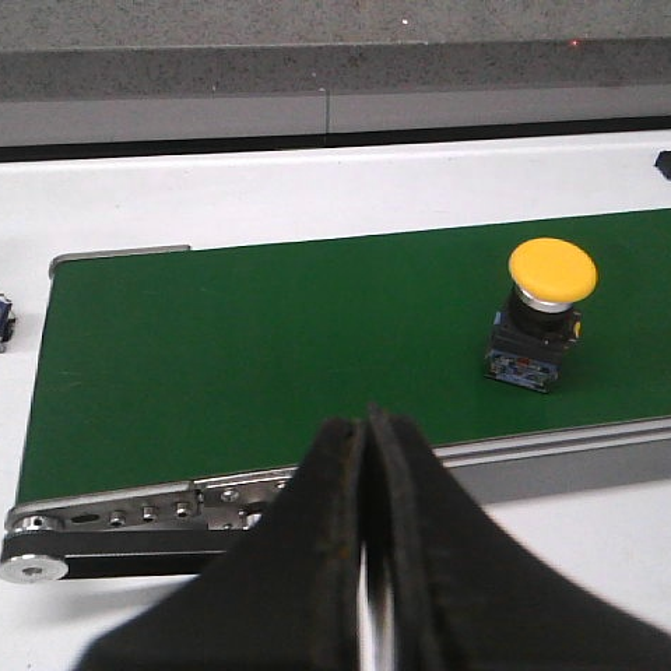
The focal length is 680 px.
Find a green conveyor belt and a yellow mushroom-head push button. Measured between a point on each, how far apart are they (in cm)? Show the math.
Green conveyor belt: at (190, 364), depth ≈ 35.3 cm
Yellow mushroom-head push button: at (536, 325), depth ≈ 31.7 cm
Gap across the image ≈ 17.0 cm
Depth gap = 35.3 - 31.7 = 3.6 cm
Straight-line distance = sqrt(gap across the image^2 + depth gap^2) = sqrt(17.0^2 + 3.6^2) = 17.4 cm
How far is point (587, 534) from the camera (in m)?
0.372
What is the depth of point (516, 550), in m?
0.074
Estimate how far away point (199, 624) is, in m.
0.060
